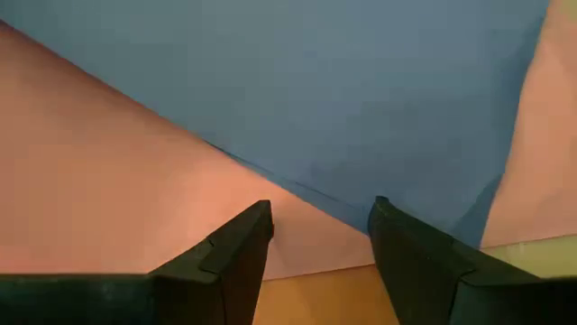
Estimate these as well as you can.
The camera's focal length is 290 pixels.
Tell the distance of the fingers tips to the pink paper sheet @ [121, 190].
8.3 centimeters.

